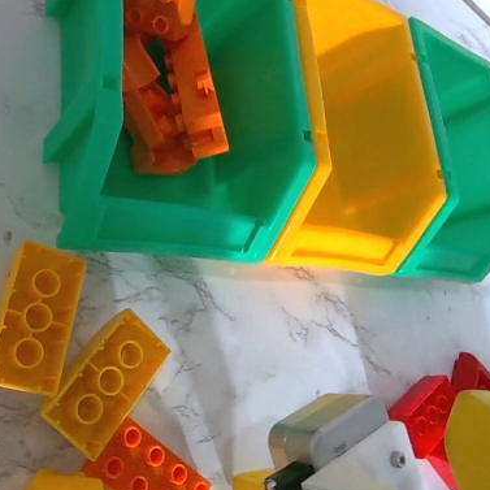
Prompt: Moving the yellow-orange rectangular plastic bin at x=373, y=195 away from the photo's centre by pulling: which side is the puller on, left or right?
Response: right

Prompt: For the shortest reach from an image edge to the yellow-orange rectangular plastic bin at x=373, y=195, should the arm enter from the left or right edge?
Response: right

